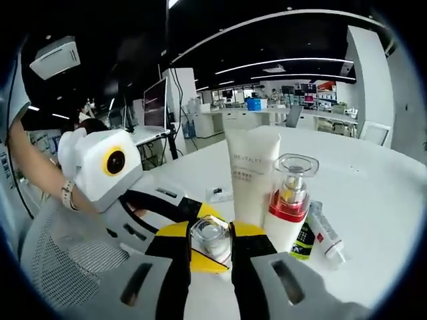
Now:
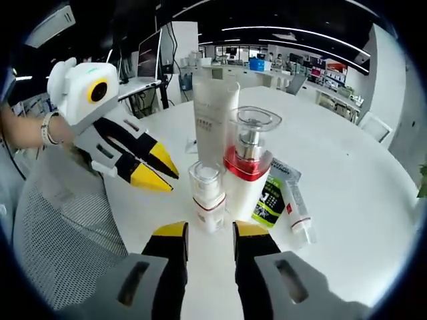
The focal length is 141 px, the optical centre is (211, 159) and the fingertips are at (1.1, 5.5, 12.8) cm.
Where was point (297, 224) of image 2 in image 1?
[330, 249]
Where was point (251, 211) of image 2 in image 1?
[289, 249]
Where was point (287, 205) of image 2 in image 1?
[318, 235]
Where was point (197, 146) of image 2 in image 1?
[234, 197]
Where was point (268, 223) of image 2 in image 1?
[303, 256]
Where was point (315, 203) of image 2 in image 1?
[341, 225]
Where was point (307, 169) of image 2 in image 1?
[325, 196]
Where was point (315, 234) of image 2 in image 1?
[347, 252]
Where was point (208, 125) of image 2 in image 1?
[248, 176]
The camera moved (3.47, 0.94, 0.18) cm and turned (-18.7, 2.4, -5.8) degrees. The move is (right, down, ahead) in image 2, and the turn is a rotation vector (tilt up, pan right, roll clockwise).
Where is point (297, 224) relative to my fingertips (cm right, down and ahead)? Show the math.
In image 1: (330, 249)
Lens distortion: too large to triangulate
Estimated depth ≈ 16.2 cm
Right of the camera ≈ 12.4 cm
Down from the camera ≈ 9.5 cm
Offset = (right, down, depth) - fingertips = (12.4, 9.5, 16.2) - (1.1, 5.5, 12.8) = (11.3, 4.0, 3.4) cm
Between the fingers? no
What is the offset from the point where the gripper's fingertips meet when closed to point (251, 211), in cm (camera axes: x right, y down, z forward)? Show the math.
In image 1: (289, 249)
Lens distortion: too large to triangulate
Estimated depth ≈ 16.2 cm
Right of the camera ≈ 4.9 cm
Down from the camera ≈ 6.3 cm
Offset = (right, down, depth) - fingertips = (4.9, 6.3, 16.2) - (1.1, 5.5, 12.8) = (3.8, 0.8, 3.4) cm
Between the fingers? no
